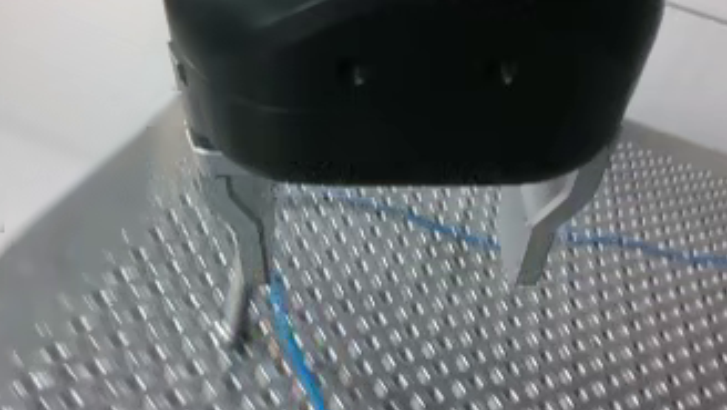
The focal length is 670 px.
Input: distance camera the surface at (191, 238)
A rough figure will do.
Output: Estimated at 40 centimetres.
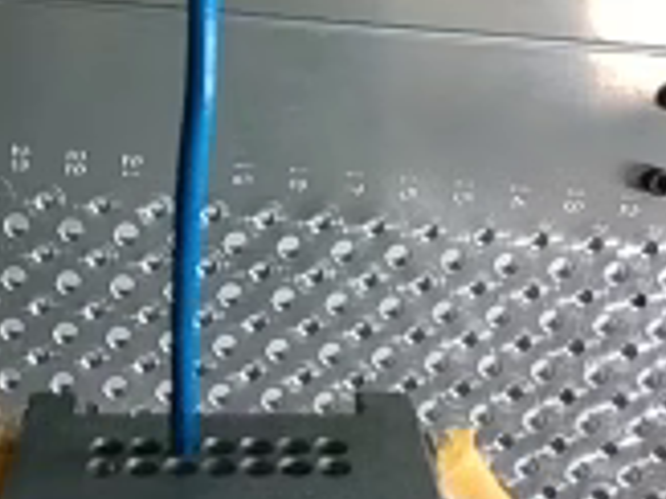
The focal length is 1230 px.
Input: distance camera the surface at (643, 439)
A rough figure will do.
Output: Estimated at 49 centimetres.
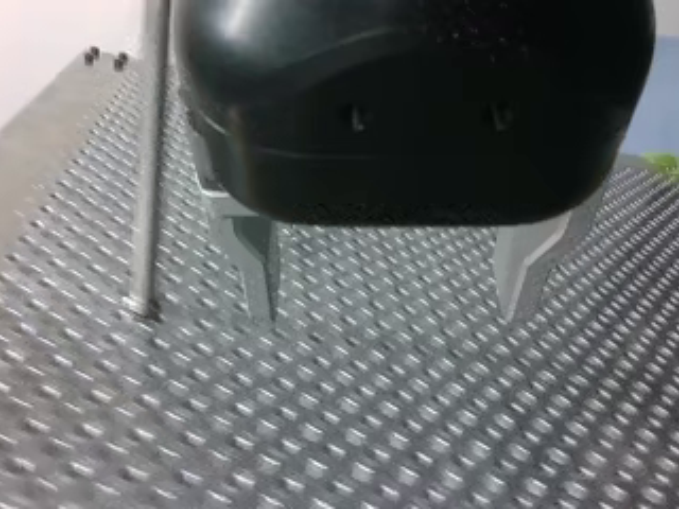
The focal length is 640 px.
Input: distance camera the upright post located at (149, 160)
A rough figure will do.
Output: Estimated at 29 centimetres.
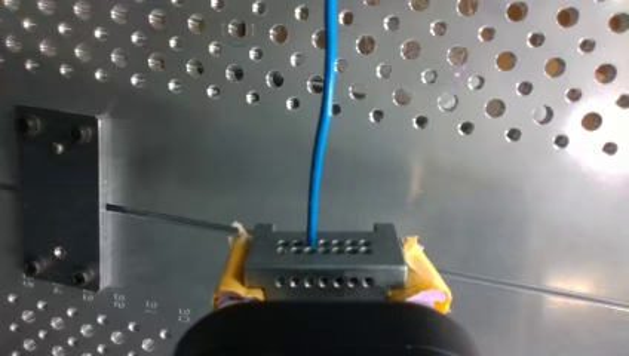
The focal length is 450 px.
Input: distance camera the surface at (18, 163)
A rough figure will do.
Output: Estimated at 24 centimetres.
